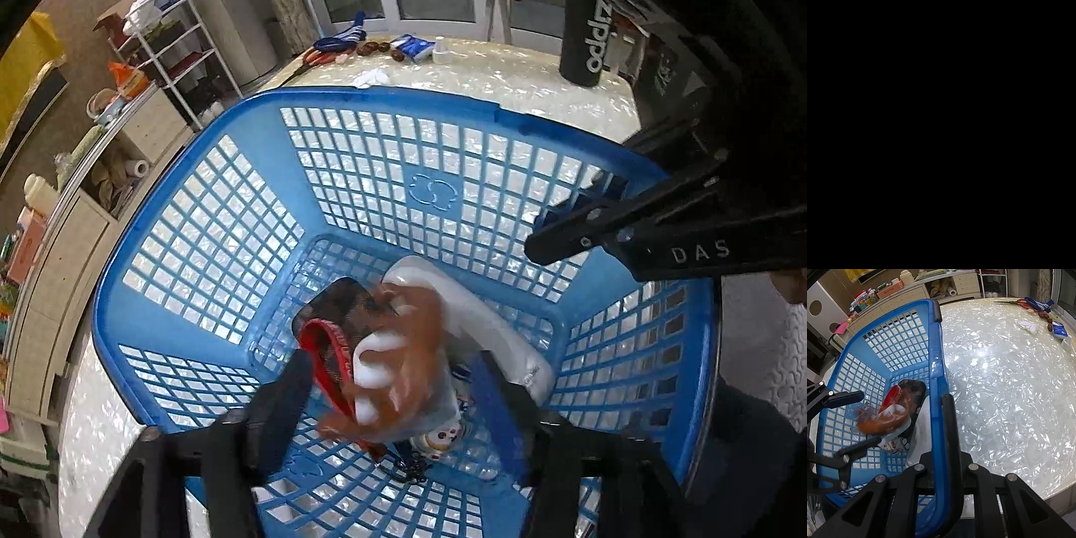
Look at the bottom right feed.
Question: How far back from the lens is the dark checkered case near (915, 389) in mm?
Answer: 225

Question: If I'm looking through this camera, how far away is point (1012, 342) in mm?
Answer: 231

Question: Depth estimate for point (901, 310), please. Answer in mm.
Answer: 158

Question: Of point (877, 332) and point (977, 358), which one is farther from the camera?
Answer: point (977, 358)

